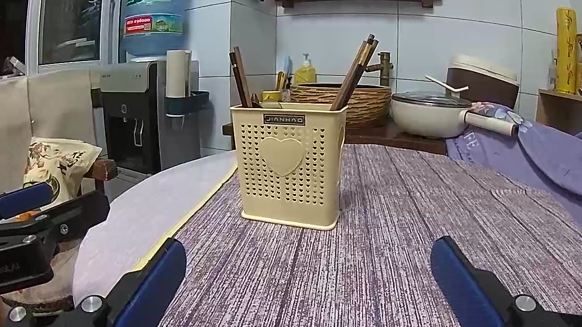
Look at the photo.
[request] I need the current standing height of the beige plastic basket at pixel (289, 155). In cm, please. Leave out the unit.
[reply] 14.9
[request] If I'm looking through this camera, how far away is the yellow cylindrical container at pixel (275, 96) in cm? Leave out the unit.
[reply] 134.4
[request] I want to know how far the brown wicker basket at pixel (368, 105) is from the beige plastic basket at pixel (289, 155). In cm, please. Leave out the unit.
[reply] 69.7
